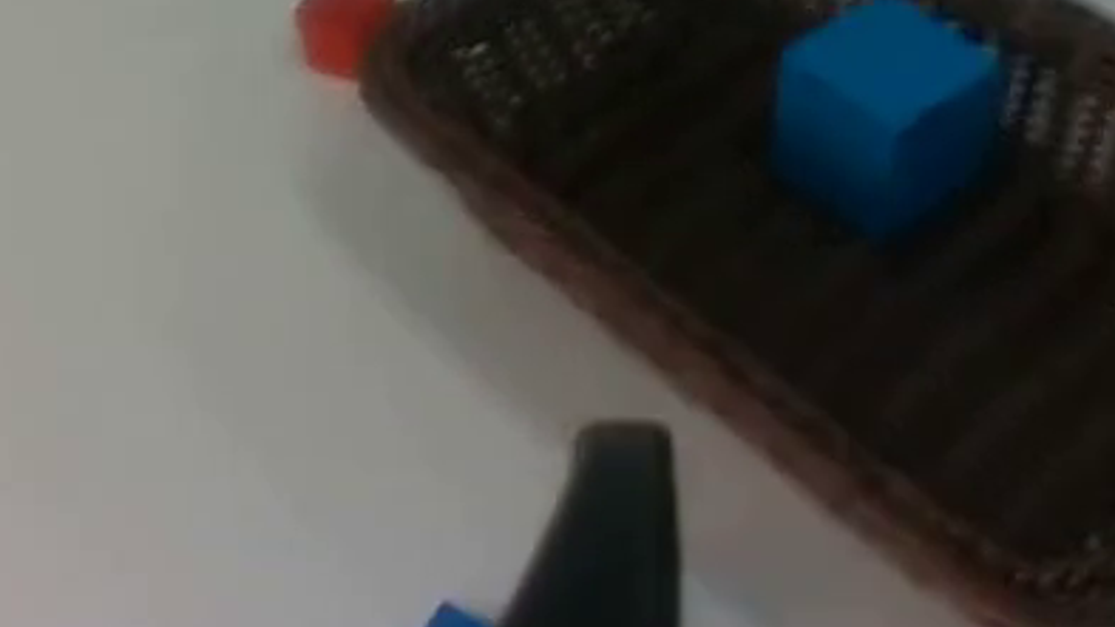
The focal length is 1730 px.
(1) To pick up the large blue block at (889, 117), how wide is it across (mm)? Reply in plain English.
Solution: The true width of the large blue block at (889, 117) is 76 millimeters.
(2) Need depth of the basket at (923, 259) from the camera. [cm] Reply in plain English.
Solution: Relative to the camera, the basket at (923, 259) sits at a depth of 54.9 centimeters.
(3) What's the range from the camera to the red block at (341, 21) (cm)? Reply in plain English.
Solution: From the viewpoint of this photo, the red block at (341, 21) is 62.8 centimeters away.
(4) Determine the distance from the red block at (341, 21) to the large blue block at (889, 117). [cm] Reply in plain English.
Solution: The distance separating the red block at (341, 21) and the large blue block at (889, 117) is roughly 21.1 centimeters.
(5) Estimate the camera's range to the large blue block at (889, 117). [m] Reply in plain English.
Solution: The distance between the lens and the large blue block at (889, 117) is 0.519 meters.
